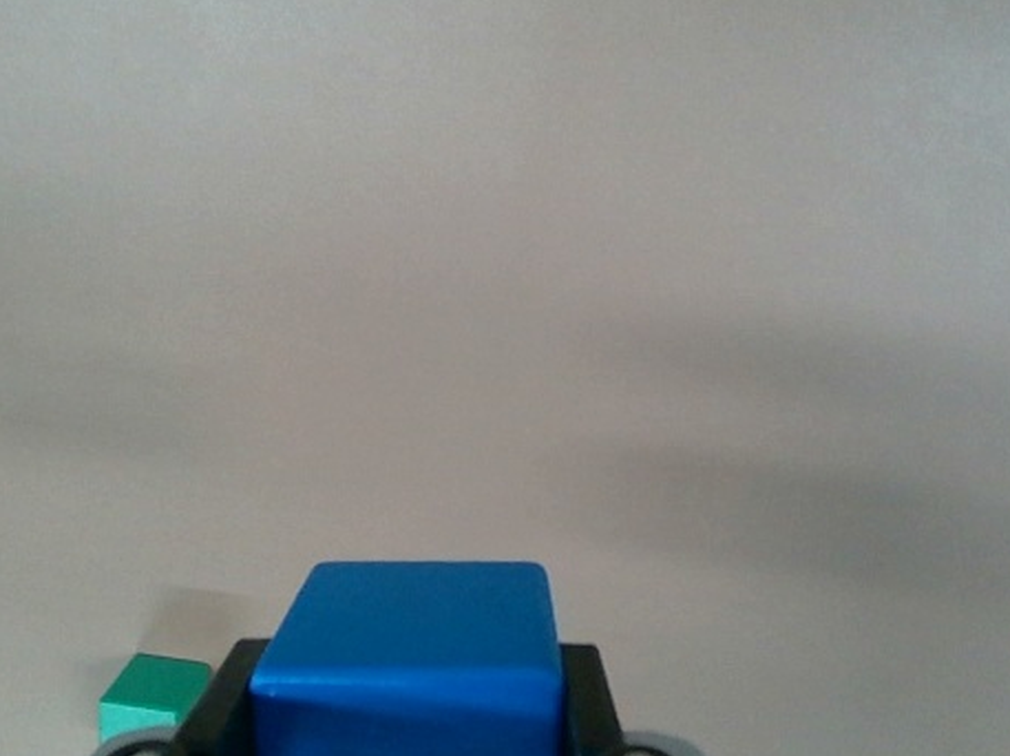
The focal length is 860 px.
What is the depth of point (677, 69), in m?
0.426
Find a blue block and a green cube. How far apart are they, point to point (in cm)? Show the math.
Blue block: pixel (409, 732), depth: about 12.8 cm
Green cube: pixel (146, 695), depth: about 51.2 cm
Gap across the image: about 23.4 cm
Depth gap = 51.2 - 12.8 = 38.4 cm
Distance = sqrt(gap across the image^2 + depth gap^2) = sqrt(23.4^2 + 38.4^2) = 45.0 cm
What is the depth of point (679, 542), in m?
0.497
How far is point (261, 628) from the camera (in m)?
0.533
